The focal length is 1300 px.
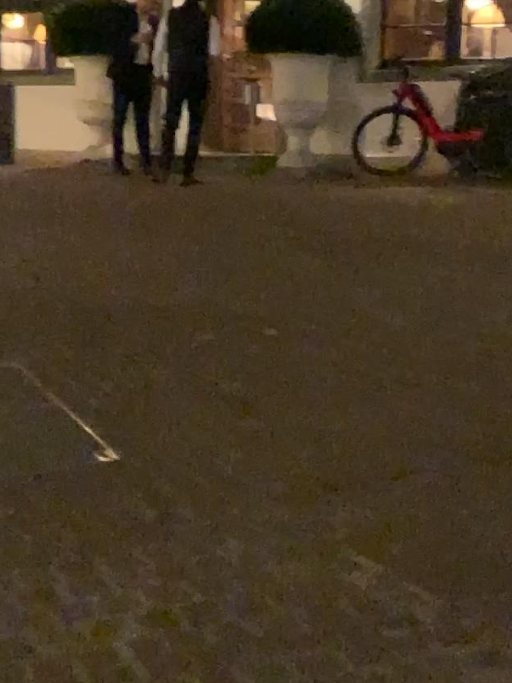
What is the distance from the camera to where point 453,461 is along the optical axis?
397cm

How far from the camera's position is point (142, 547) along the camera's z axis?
334cm

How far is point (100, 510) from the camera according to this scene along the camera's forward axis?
11.8ft

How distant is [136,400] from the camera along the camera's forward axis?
4601mm

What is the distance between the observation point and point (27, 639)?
2.84 metres

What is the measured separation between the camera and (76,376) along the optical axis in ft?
16.1
